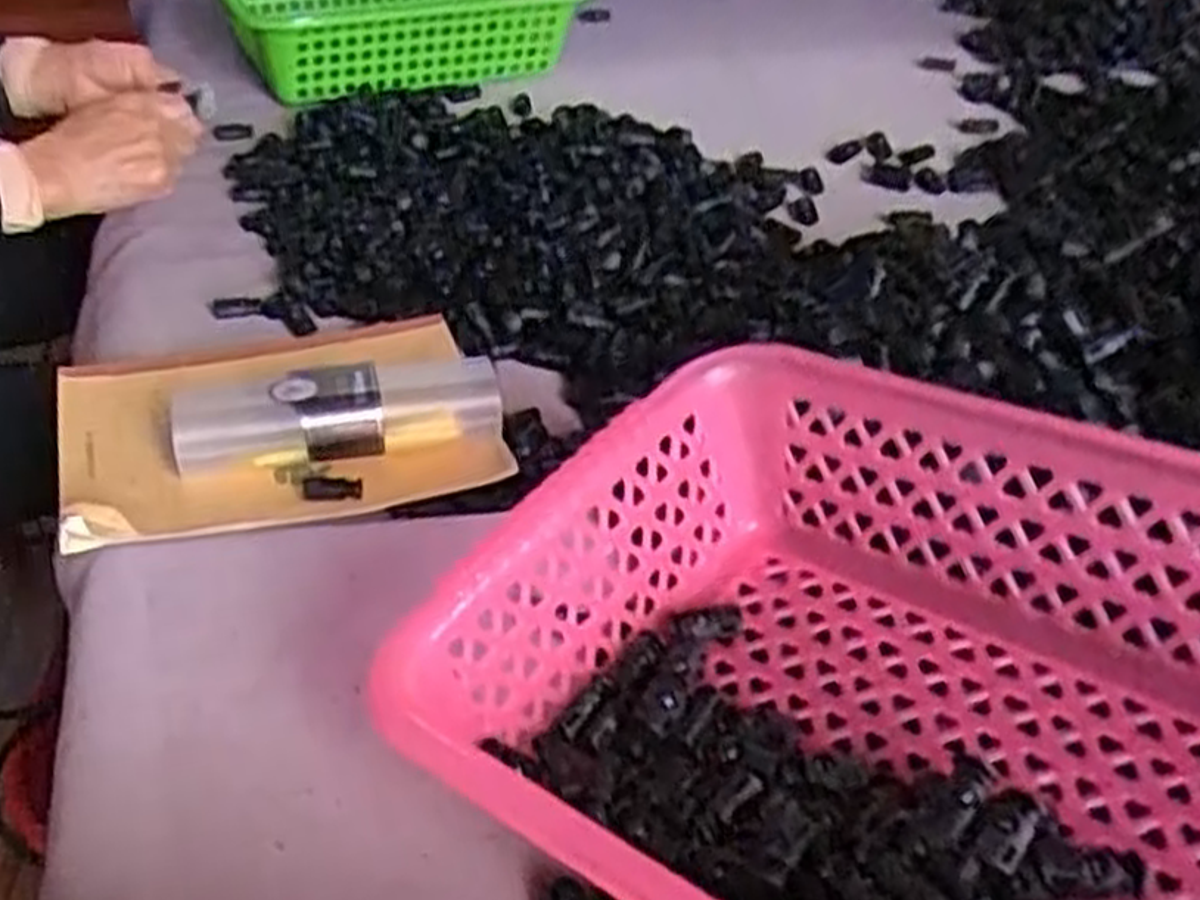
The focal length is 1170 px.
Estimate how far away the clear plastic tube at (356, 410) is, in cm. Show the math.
Edge pixels: (168, 429), (500, 391)
True size ~ 16.2 cm
Size in the image = sqrt((500 - 168)**2 + (429 - 391)**2) = 334 px
Depth = focal length * true size / size in the image = 1170 * 16.2 / 334 = 56.7 cm
